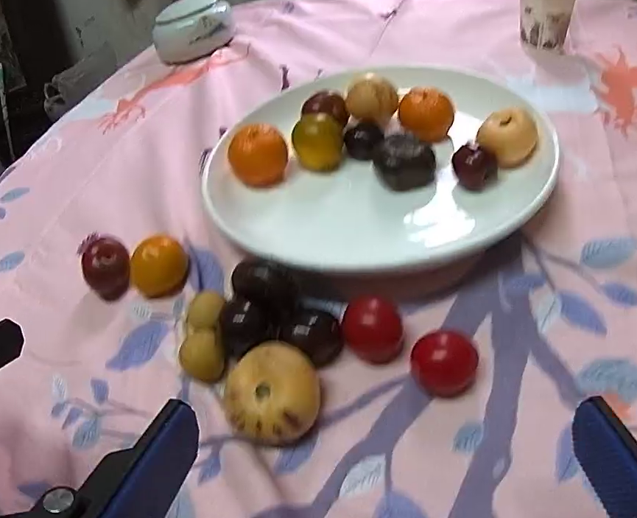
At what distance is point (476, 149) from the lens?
286 mm

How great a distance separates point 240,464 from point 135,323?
0.132 metres

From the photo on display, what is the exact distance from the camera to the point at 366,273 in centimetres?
23.2

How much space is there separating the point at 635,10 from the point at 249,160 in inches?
25.52

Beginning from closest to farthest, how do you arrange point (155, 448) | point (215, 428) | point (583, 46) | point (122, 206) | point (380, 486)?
point (155, 448) → point (380, 486) → point (215, 428) → point (122, 206) → point (583, 46)

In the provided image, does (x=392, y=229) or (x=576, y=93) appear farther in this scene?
(x=576, y=93)

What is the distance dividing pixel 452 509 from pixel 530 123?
253 mm

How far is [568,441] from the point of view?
0.170 m

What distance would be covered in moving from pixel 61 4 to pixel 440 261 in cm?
187.0

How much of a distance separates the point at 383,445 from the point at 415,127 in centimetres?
23.6

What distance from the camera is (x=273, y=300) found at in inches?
9.18

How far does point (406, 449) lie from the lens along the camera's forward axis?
191 mm

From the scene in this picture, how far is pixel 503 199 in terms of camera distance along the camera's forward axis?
0.910 ft

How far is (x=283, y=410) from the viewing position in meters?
0.190

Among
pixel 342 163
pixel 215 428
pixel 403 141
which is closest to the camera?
pixel 215 428

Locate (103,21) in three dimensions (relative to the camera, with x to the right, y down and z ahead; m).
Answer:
(-0.836, -0.875, 1.393)

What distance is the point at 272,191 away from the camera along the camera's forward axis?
33.7 cm

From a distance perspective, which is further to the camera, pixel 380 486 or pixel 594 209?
pixel 594 209

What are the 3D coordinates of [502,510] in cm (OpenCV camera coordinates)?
(7.5, 10.7, 15.9)

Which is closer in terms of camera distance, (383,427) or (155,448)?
(155,448)

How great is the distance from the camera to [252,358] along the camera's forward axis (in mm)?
207

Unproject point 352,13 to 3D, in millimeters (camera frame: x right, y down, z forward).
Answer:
(40, -378, 626)

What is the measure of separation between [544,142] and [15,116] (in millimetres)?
1892
